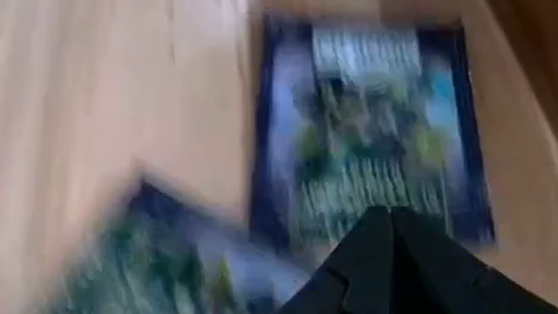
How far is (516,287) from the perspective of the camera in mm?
64

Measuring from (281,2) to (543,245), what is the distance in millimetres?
112

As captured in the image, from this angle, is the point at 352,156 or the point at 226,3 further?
the point at 226,3

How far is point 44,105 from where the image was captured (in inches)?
5.83

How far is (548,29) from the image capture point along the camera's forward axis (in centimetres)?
13.8

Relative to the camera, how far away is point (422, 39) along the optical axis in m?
0.151

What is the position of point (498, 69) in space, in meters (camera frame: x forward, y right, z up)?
(0.150, 0.072, 0.029)

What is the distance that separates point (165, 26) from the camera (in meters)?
0.160

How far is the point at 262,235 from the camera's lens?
0.128 metres

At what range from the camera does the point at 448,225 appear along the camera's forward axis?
0.414ft

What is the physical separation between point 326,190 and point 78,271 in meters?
0.064

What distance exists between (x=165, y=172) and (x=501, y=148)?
97 millimetres

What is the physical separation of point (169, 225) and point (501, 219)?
0.293 ft

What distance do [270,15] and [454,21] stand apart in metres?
0.063

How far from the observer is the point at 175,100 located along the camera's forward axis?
14.8 cm

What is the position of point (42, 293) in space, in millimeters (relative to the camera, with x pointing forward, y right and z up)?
(125, -55, -32)

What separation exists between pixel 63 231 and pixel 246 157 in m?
0.049

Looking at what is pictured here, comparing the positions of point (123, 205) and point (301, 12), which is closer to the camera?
point (123, 205)

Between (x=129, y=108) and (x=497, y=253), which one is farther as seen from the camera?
(x=129, y=108)

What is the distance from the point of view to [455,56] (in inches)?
5.86

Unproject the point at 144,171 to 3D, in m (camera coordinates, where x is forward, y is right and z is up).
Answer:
(0.138, -0.036, -0.004)
